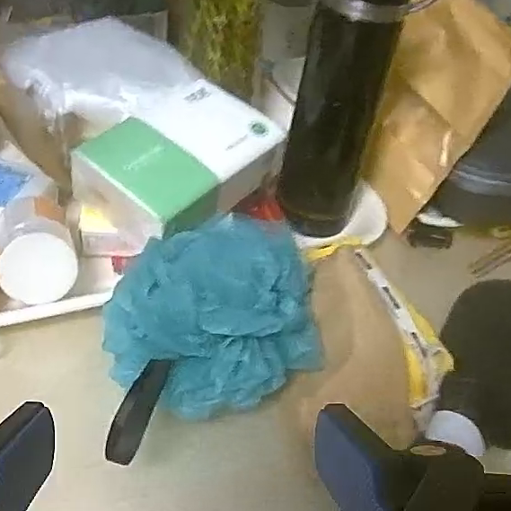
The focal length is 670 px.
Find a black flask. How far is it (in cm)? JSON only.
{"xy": [340, 80], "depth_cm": 44.6}
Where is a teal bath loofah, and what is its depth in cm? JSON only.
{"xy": [212, 315], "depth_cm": 35.5}
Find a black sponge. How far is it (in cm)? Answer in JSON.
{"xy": [497, 358], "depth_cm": 39.8}
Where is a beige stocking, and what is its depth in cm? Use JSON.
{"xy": [358, 349], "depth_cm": 37.9}
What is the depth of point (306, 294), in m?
0.388
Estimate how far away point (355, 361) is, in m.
0.377
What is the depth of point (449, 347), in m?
0.407
